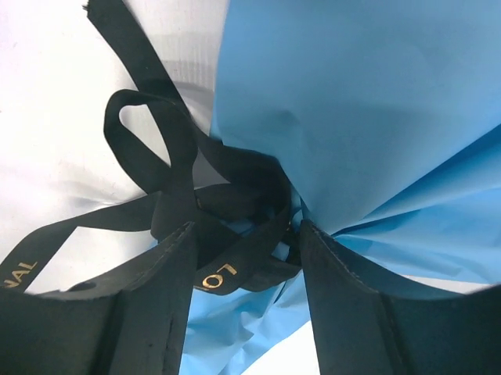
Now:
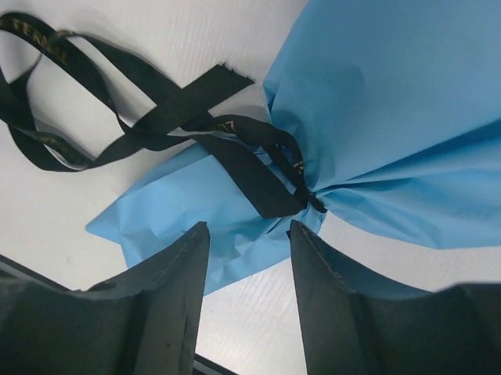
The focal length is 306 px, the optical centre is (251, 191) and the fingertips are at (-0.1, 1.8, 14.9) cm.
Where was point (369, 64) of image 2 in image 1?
[300, 101]
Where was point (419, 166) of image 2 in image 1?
[425, 193]
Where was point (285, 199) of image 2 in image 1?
[279, 265]
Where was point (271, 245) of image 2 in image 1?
[284, 313]
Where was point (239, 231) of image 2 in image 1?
[244, 306]
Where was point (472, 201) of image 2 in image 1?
out of view
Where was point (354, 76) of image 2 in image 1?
[290, 120]
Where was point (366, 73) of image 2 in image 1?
[301, 113]
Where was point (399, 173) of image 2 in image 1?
[404, 206]
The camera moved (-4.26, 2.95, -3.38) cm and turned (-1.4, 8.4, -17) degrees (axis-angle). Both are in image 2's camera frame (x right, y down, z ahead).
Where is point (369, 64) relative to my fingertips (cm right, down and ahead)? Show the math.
In image 1: (300, 101)
Lens distortion: small
Corrected for the turn = (300, 101) rotated by (1.4, -8.4, 17) degrees = (280, 106)
Shift in x = 280 - 369 = -89 px
Pixels from centre = 280 - 251 = 29 px
Depth = (focal length · move right - pixels from centre · move ahead) / shift = (306 · (-4.26) - 29 · (-3.38)) / (-89) = (-1303.56 - (-98.02)) / (-89) = -1205.54 / (-89) = 13.5 cm
Right of the camera = (x - centre x) · depth / focal length = (369 - 251) · 13.5 / 306 = 5.2 cm
Down from the camera = (y - centre y) · depth / focal length = (64 - 191) · 13.5 / 306 = -5.6 cm
Offset = (right, down, depth) - fingertips = (5.2, -5.6, 13.5) - (-0.1, 1.8, 14.9) = (5.3, -7.4, -1.4) cm
Between the fingers? no
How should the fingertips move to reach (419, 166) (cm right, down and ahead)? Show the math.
In image 1: (425, 193)
Lens distortion: small
Corrected for the turn = (425, 193) rotated by (1.4, -8.4, 17) degrees = (364, 227)
Shift in y = 227 - 166 = 61 px
Pixels from centre = 227 - 191 = 36 px
Depth = (focal length · move down - pixels from centre · move ahead) / shift = (306 · 2.95 - 36 · (-3.38)) / 61 = (902.7 - (-121.68)) / 61 = 1024.38 / 61 = 16.8 cm
Right of the camera = (x - centre x) · depth / focal length = (419 - 251) · 16.8 / 306 = 9.2 cm
Down from the camera = (y - centre y) · depth / focal length = (166 - 191) · 16.8 / 306 = -1.4 cm
Offset = (right, down, depth) - fingertips = (9.2, -1.4, 16.8) - (-0.1, 1.8, 14.9) = (9.3, -3.2, 1.9) cm
Between the fingers? no
